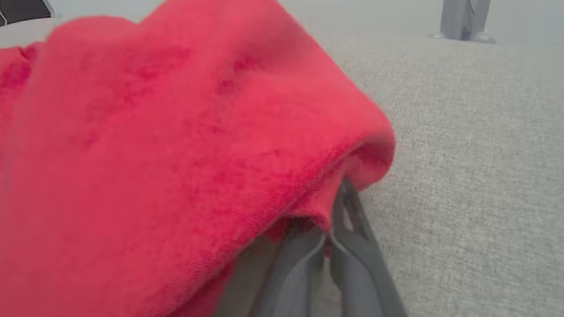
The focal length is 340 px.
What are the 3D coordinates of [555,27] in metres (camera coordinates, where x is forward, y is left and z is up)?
(0.452, -0.397, 0.192)

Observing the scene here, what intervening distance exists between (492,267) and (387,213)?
1.76 inches

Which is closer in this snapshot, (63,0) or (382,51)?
(382,51)

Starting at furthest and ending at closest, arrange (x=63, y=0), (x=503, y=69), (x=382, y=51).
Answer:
(x=63, y=0) > (x=382, y=51) > (x=503, y=69)

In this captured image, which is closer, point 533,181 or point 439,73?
point 533,181

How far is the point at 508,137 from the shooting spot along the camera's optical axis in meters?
0.166

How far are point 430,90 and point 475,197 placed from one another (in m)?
0.090

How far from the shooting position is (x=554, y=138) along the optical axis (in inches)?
6.34

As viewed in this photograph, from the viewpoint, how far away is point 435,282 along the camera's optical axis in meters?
0.120

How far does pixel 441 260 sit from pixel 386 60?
16.7 cm

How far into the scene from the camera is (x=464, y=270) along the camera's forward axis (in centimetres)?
12.1

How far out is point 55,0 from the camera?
0.940 m

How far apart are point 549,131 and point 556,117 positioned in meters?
0.016

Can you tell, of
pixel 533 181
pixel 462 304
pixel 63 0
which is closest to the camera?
pixel 462 304

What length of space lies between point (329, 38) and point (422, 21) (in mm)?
329

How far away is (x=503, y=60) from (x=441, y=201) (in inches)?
6.17

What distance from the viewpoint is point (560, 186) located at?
13.9 centimetres

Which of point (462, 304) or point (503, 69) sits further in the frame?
point (503, 69)

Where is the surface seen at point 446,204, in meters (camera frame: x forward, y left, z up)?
(0.143, -0.071, -0.020)

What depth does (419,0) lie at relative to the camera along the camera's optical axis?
1.696ft

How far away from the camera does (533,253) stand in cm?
12.0

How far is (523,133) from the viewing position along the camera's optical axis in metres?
0.167

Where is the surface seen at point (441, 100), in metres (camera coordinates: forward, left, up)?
(0.199, -0.096, 0.035)
